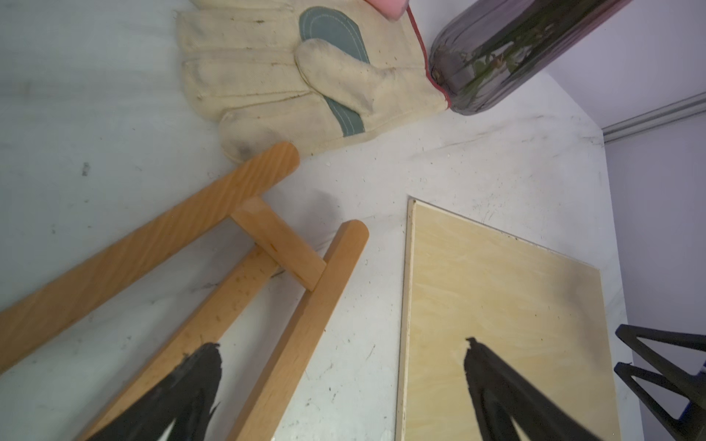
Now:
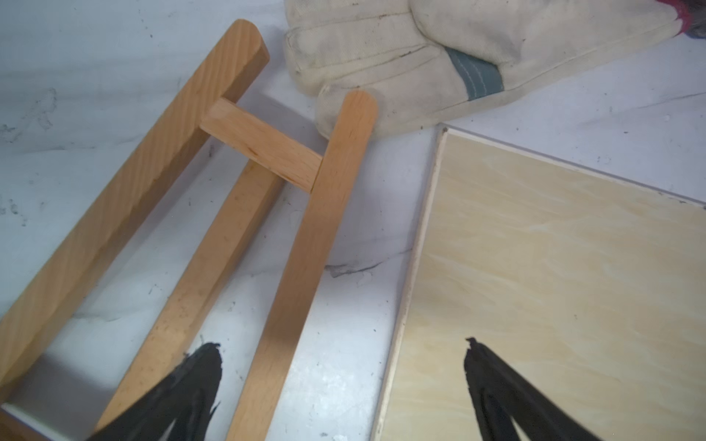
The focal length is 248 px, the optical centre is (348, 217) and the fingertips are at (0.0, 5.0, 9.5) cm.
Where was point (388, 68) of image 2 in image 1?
[282, 105]
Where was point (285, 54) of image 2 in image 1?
[183, 81]
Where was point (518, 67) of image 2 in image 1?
[371, 117]
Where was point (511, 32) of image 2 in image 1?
[365, 93]
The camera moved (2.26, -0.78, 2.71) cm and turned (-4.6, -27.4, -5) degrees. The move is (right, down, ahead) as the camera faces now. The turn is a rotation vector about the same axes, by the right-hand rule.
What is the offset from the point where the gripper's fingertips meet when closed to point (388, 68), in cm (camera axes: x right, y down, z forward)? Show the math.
In image 1: (282, 105)
Lens distortion: small
Corrected for the turn = (282, 105) rotated by (4.6, 27.4, 5) degrees = (414, 80)
Shift in x = 414 - 388 = 26 px
Pixels from centre = 414 - 348 = 66 px
Depth = (focal length * move right - pixels from centre * move ahead) / shift = (248 * 2.26 - 66 * 2.71) / 26 = (560.48 - 178.86) / 26 = 381.62 / 26 = 14.7 cm
Right of the camera: about 2.4 cm
Down from the camera: about -8.3 cm
From the fingertips = (right, down, depth) - fingertips = (2.4, -8.3, 14.7) - (0.0, 5.0, 9.5) = (2.4, -13.3, 5.2) cm
If I closed now, would that point be between the fingertips? no
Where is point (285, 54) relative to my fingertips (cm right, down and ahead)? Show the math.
In image 1: (183, 81)
Lens distortion: small
Corrected for the turn = (183, 81) rotated by (4.6, 27.4, 5) degrees = (328, 71)
Shift in x = 328 - 285 = 43 px
Pixels from centre = 328 - 348 = -20 px
Depth = (focal length * move right - pixels from centre * move ahead) / shift = (248 * 2.26 - (-20) * 2.71) / 43 = (560.48 - (-54.2)) / 43 = 614.68 / 43 = 14.3 cm
Right of the camera: about -3.6 cm
Down from the camera: about -8.8 cm
From the fingertips = (right, down, depth) - fingertips = (-3.6, -8.8, 14.3) - (0.0, 5.0, 9.5) = (-3.6, -13.8, 4.8) cm
If I closed now, would that point be between the fingertips? no
